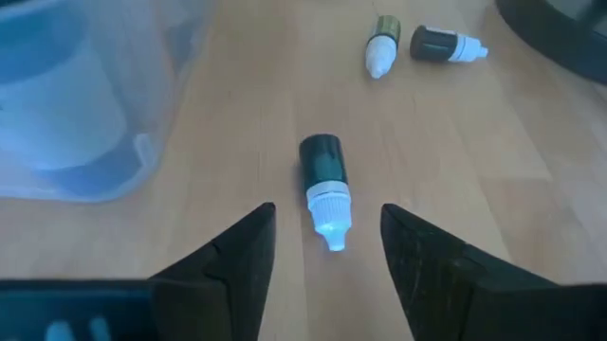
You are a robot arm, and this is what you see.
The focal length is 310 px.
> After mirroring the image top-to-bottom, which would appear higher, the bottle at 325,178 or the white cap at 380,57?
the bottle
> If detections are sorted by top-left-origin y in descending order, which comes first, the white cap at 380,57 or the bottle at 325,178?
the bottle
